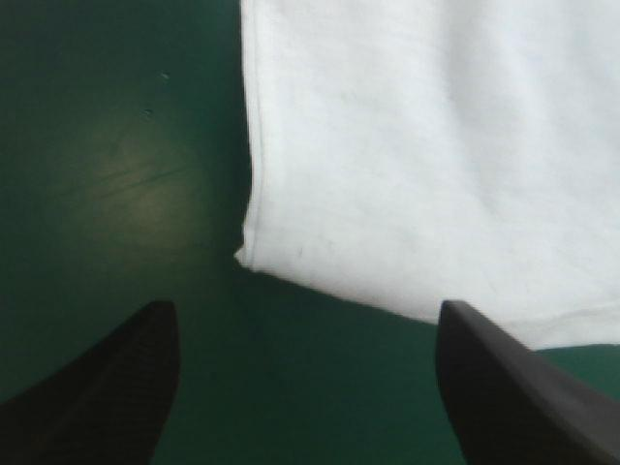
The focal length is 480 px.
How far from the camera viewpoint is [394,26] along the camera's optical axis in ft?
0.478

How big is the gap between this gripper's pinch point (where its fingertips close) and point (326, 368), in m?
0.075

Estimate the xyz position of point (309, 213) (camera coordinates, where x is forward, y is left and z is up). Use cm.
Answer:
(16.6, -0.1, -0.2)

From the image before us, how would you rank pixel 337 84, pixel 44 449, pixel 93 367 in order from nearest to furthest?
1. pixel 44 449
2. pixel 93 367
3. pixel 337 84

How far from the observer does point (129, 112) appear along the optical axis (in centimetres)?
15.7

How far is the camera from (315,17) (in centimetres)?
14.5

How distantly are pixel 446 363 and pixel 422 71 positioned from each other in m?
0.088

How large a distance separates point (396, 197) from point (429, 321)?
0.050 meters

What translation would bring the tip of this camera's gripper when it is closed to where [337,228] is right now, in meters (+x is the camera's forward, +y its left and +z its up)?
(0.046, -0.009, 0.025)

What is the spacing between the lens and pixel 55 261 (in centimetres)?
17.6

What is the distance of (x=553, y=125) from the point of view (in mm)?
155

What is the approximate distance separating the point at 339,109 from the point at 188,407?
134 mm

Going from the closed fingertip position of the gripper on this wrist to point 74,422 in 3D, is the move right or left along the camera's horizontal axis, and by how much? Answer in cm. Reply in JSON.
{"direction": "left", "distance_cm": 3.5}

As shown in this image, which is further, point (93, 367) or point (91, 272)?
point (91, 272)

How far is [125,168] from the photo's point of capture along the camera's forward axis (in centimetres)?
16.3

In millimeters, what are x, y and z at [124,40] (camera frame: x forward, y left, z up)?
(149, 56, 52)

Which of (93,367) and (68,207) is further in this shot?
(68,207)

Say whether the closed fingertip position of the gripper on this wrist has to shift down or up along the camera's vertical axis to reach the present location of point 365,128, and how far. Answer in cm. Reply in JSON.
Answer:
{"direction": "up", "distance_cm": 5.8}

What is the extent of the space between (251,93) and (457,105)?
0.066 m

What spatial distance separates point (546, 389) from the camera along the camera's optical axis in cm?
7.8

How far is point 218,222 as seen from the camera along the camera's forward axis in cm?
16.8

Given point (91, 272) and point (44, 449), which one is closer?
point (44, 449)

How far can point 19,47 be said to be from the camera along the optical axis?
151 millimetres

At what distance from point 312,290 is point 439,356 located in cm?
6.6

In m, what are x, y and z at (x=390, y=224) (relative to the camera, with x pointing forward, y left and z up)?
(0.165, -0.029, -0.005)

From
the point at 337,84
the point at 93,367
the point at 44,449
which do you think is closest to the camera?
the point at 44,449
